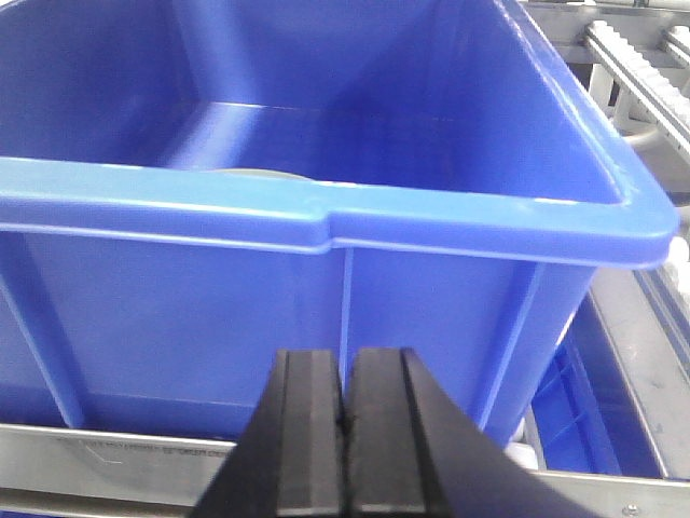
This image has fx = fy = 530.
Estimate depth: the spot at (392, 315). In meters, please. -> I'd say 0.216 meters.
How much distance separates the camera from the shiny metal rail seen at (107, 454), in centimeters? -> About 29.1 centimeters.
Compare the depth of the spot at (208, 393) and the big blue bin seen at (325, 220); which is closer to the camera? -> The big blue bin seen at (325, 220) is the nearer one.
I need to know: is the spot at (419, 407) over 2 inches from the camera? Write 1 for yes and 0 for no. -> 1
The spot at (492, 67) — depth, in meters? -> It's roughly 0.385 meters from the lens.
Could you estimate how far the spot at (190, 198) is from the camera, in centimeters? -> Somewhere near 17.0 centimeters.
